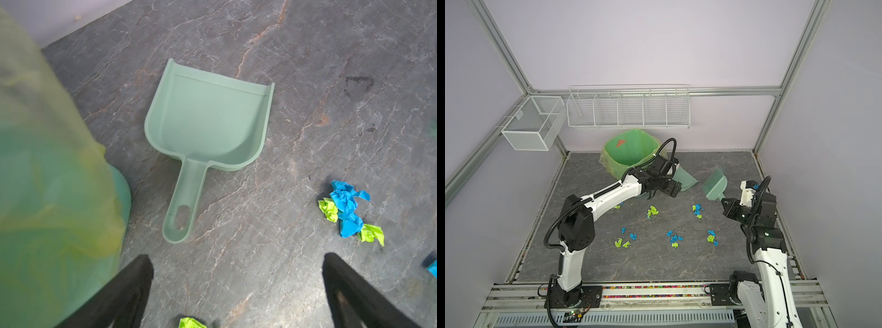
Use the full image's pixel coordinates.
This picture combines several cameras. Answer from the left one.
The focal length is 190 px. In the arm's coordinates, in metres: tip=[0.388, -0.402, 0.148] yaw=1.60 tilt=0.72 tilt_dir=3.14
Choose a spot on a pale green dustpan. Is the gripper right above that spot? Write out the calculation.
Pale green dustpan: pixel (209, 120)
Going straight down, the gripper lands at: (228, 236)
Error right in the picture: about -0.026 m
Error up in the picture: about 0.136 m
Picture right, in the arm's axes = (cos(yaw), sin(yaw)) = (cos(1.60), sin(1.60)) = (-0.029, 1.000)
Picture up, in the arm's axes = (-sin(yaw), cos(yaw)) = (-1.000, -0.029)
Move = error right * picture right + error up * picture up = -0.026 * (-0.029, 1.000) + 0.136 * (-1.000, -0.029) = (-0.135, -0.030) m
Target = tip + move = (0.388, -0.402) + (-0.135, -0.030) = (0.253, -0.432) m
Length of the move = sqrt((-0.135)^2 + (-0.030)^2) = 0.138 m
Lined up (within 0.02 m)? 0.138 >= 0.02, so no
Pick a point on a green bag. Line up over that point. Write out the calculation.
Green bag: pixel (23, 169)
Going straight down, the gripper lands at: (228, 236)
Error right in the picture: about -0.078 m
Error up in the picture: about 0.040 m
Picture right, in the arm's axes = (cos(yaw), sin(yaw)) = (cos(1.60), sin(1.60)) = (-0.029, 1.000)
Picture up, in the arm's axes = (-sin(yaw), cos(yaw)) = (-1.000, -0.029)
Move = error right * picture right + error up * picture up = -0.078 * (-0.029, 1.000) + 0.040 * (-1.000, -0.029) = (-0.038, -0.079) m
Target = tip + move = (0.388, -0.402) + (-0.038, -0.079) = (0.350, -0.481) m
Length of the move = sqrt((-0.038)^2 + (-0.079)^2) = 0.088 m
Already lined up (within 0.02 m)? 0.088 >= 0.02, so no
